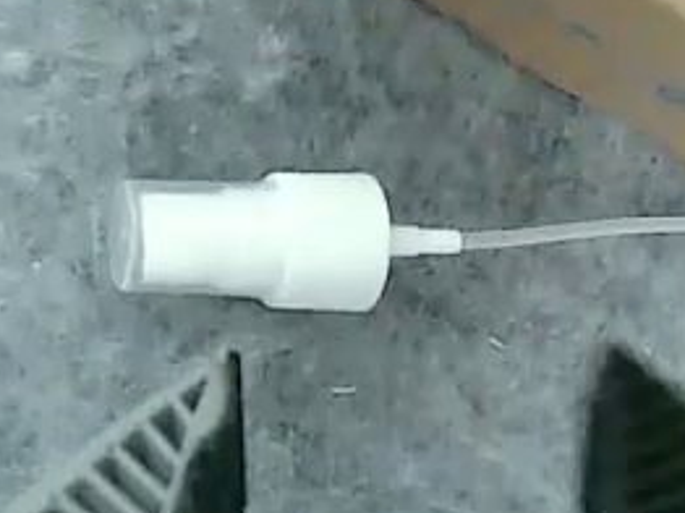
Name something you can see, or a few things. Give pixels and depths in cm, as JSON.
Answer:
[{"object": "cardboard box", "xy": [636, 48], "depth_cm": 17.5}]

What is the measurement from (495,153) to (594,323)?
3.6 centimetres

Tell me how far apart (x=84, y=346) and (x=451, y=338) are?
6.2cm

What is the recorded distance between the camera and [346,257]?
168mm

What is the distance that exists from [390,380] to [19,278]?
0.063 metres

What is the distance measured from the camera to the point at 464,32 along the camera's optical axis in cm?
20.1

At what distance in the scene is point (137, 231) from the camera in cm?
16.5

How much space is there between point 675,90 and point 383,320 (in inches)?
2.38

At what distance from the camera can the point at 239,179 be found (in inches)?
7.50

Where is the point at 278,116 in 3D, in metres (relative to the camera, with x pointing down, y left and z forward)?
(-0.023, 0.010, 0.192)

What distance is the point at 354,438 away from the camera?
0.652 ft

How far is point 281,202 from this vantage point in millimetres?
169

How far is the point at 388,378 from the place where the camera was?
200mm

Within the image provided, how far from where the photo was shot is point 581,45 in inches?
7.24

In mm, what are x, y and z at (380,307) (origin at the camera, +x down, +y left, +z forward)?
(9, -6, 199)
